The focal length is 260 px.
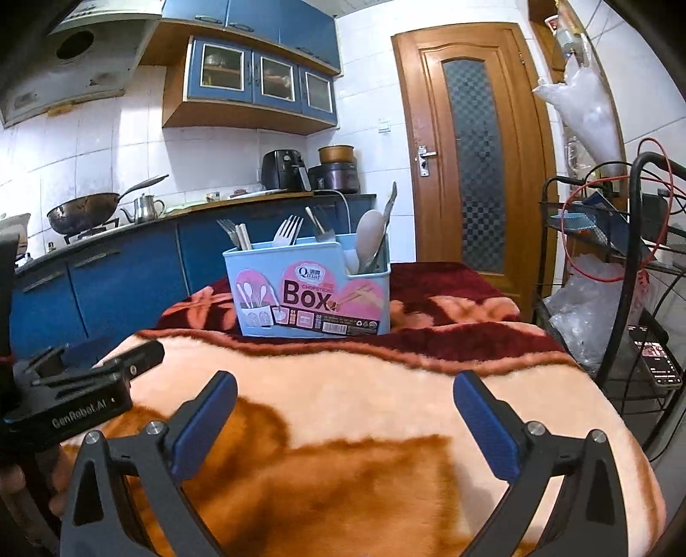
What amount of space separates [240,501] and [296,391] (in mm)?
106

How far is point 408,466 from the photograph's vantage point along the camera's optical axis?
12.7 cm

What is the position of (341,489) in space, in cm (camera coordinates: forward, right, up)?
(11.7, -0.2, -10.6)

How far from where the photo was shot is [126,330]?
0.581 metres

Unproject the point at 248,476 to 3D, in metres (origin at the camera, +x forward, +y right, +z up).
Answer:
(0.124, -0.058, -0.108)

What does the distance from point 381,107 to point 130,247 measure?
1567 mm

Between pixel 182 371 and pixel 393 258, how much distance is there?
1.574 meters

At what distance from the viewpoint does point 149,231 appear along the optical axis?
0.608 m

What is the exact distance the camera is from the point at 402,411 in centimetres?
17.3

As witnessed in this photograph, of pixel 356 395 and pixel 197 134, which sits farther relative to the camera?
pixel 197 134

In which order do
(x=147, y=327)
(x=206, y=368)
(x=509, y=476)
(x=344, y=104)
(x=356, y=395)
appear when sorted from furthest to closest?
(x=344, y=104)
(x=147, y=327)
(x=206, y=368)
(x=356, y=395)
(x=509, y=476)

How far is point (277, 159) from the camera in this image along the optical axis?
3.943 ft

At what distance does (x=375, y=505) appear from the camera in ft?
0.344

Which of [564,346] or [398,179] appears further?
[398,179]

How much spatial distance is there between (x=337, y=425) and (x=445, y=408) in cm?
7.8

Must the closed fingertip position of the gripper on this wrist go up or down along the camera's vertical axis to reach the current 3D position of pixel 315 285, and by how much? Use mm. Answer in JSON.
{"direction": "up", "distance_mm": 49}

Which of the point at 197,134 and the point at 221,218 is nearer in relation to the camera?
the point at 221,218

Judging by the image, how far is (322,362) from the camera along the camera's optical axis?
0.241 meters

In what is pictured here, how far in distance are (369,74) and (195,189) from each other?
1.319 meters

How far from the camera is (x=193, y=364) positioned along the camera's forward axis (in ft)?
0.810

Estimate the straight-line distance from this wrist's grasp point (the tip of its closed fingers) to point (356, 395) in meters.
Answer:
0.078

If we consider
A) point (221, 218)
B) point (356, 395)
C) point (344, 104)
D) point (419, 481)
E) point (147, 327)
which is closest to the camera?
point (419, 481)

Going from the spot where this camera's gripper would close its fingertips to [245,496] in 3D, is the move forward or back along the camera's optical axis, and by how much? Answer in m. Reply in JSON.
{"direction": "back", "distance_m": 0.019}

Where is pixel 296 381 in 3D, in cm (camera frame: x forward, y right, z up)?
(21.8, -4.1, -7.3)

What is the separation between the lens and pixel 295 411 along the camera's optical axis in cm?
18.4

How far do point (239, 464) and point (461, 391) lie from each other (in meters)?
0.138

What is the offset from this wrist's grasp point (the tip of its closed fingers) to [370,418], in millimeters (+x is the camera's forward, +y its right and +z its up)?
(41, 18, -48)
